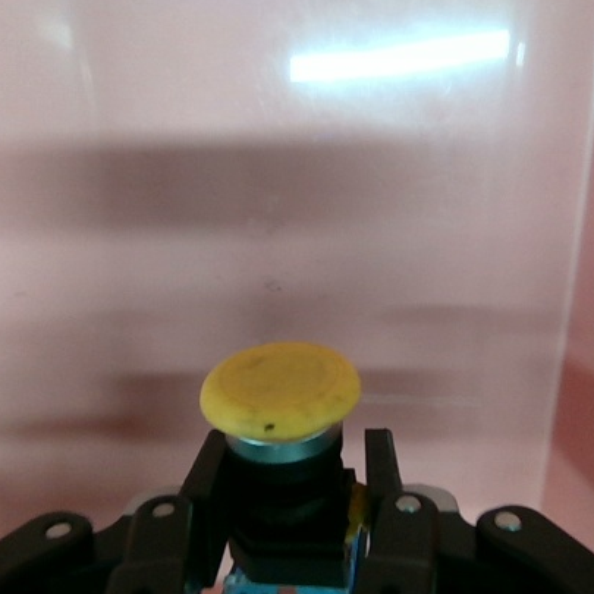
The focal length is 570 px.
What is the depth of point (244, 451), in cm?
12.8
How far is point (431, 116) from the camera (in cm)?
18.8
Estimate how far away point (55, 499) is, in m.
0.229
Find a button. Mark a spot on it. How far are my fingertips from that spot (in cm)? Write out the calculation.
Where the fingertips would meet: pixel (300, 459), depth ≈ 16.4 cm
Button: pixel (279, 405), depth ≈ 12.8 cm
Ahead = object depth - fingertip depth = 12.8 - 16.4 = -3.6 cm
Right of the fingertips ≈ -0.2 cm
Down from the fingertips ≈ -2.5 cm
Total distance = √(ahead² + right² + down²) = √((-3.6)² + (-0.2)² + (-2.5)²) = 4.4 cm
